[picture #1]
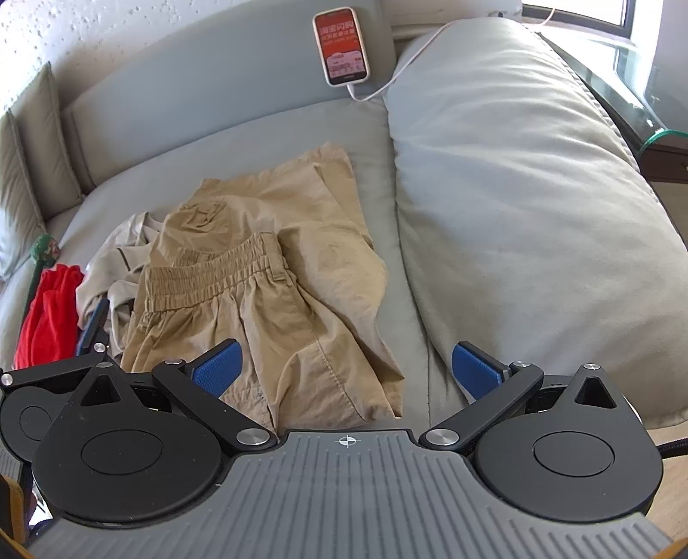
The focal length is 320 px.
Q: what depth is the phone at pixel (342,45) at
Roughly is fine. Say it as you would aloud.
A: Forty-nine centimetres.
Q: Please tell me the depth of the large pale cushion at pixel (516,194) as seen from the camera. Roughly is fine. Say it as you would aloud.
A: Twenty-seven centimetres.
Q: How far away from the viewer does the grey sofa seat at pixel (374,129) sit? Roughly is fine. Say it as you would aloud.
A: Forty-eight centimetres.
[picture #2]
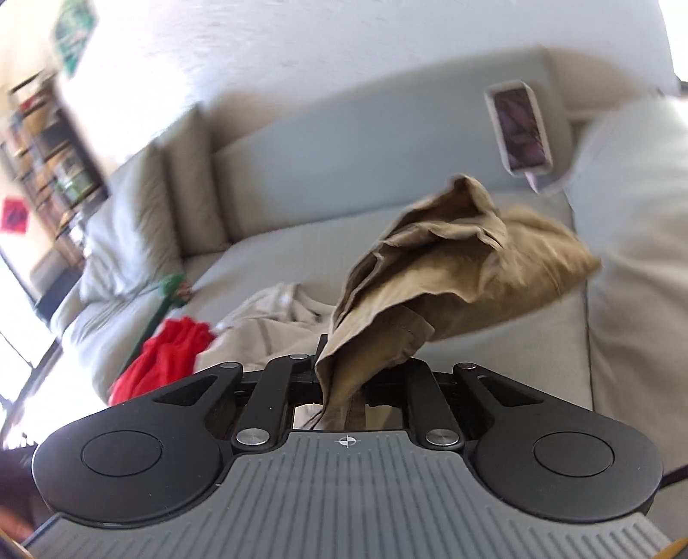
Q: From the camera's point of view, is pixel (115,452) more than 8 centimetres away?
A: No.
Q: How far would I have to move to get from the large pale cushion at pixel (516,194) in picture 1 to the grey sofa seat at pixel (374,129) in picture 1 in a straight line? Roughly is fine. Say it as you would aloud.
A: Twenty-nine centimetres.
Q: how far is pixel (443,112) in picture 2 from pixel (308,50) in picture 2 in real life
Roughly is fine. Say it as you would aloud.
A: Forty centimetres.
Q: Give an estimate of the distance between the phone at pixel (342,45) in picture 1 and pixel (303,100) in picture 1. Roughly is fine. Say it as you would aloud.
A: Fourteen centimetres.
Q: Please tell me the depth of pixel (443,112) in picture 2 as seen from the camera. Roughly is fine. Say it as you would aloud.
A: Fifty-three centimetres.
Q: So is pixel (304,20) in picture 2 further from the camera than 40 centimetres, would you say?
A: Yes.
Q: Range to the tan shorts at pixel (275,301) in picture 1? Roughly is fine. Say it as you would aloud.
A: Twenty-seven centimetres.
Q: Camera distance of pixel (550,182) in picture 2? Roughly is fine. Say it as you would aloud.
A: Forty-five centimetres.
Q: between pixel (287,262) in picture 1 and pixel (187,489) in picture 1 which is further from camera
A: Pixel (287,262) in picture 1.
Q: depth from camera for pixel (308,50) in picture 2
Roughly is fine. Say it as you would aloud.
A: Sixty-five centimetres.
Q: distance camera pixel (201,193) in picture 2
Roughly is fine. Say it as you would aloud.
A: Eighty-six centimetres.
